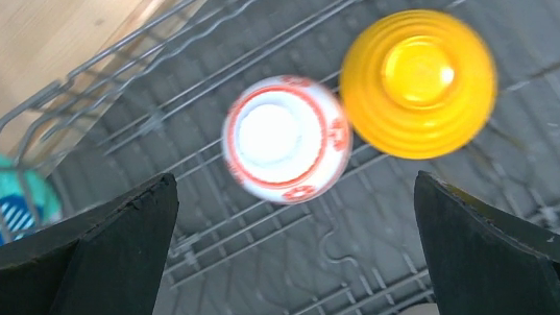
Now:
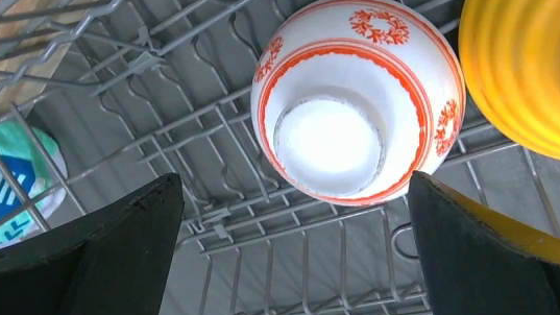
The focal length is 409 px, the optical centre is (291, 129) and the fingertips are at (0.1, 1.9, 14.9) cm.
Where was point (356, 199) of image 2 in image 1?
[289, 182]
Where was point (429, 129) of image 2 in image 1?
[326, 130]
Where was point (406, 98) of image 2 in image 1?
[311, 110]
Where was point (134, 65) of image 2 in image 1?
[142, 127]
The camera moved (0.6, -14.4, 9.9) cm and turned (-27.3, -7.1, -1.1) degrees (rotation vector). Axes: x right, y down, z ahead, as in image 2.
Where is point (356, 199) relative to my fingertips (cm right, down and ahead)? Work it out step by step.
Match in image 1: (289, 182)
Lens distortion: small
Corrected for the turn = (289, 182) rotated by (27.3, 7.1, 1.1) degrees = (343, -19)
Disparity in y = -19 − 199 = -218 px
Pixels from centre = -19 − 129 = -148 px
Depth = (focal length × move down − pixels from centre × move ahead) / disparity = (409 × (-14.4) − (-148) × 9.9) / (-218) = (-5889.6 − (-1465.2)) / (-218) = -4424.4 / (-218) = 20.3 cm
Right of the camera = (x − centre x) × depth / focal length = (356 − 291) × 20.3 / 409 = 3.2 cm
Down from the camera = (y − centre y) × depth / focal length = (199 − 129) × 20.3 / 409 = 3.5 cm
From the fingertips = (right, down, depth) − fingertips = (3.2, 3.5, 20.3) − (0.1, 1.9, 14.9) = (3.1, 1.6, 5.4) cm
Between the fingers? no
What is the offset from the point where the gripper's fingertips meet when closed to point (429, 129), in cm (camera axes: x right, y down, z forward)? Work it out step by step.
Match in image 1: (326, 130)
Lens distortion: small
Corrected for the turn = (326, 130) rotated by (27.3, 7.1, 1.1) degrees = (389, -82)
Disparity in y = -82 − 129 = -211 px
Pixels from centre = -82 − 129 = -211 px
Depth = (focal length × move down − pixels from centre × move ahead) / disparity = (409 × (-14.4) − (-211) × 9.9) / (-211) = (-5889.6 − (-2088.9)) / (-211) = -3800.7 / (-211) = 18.0 cm
Right of the camera = (x − centre x) × depth / focal length = (429 − 291) × 18.0 / 409 = 6.1 cm
Down from the camera = (y − centre y) × depth / focal length = (129 − 129) × 18.0 / 409 = 0.0 cm
From the fingertips = (right, down, depth) − fingertips = (6.1, 0.0, 18.0) − (0.1, 1.9, 14.9) = (6.0, -1.9, 3.1) cm
Between the fingers? no
